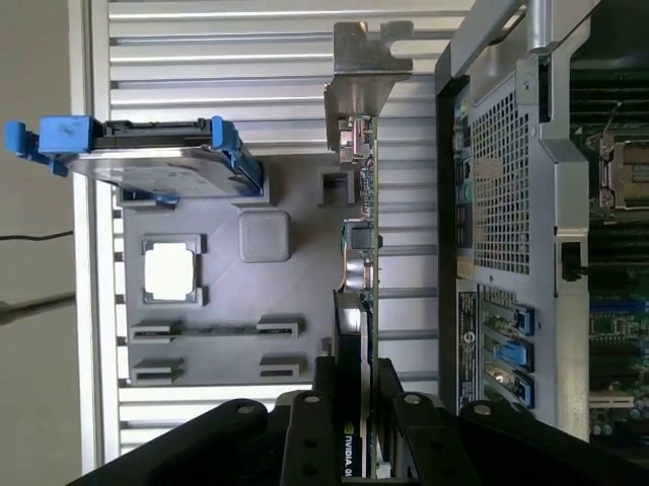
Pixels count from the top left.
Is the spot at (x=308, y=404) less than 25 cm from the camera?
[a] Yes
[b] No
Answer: a
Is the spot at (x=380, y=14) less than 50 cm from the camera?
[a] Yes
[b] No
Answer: a
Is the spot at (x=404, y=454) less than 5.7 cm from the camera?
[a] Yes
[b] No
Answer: b
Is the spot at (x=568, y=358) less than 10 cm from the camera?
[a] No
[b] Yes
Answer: a
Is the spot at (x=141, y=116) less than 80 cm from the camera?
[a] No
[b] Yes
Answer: b
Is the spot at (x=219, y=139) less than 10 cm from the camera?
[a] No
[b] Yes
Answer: a
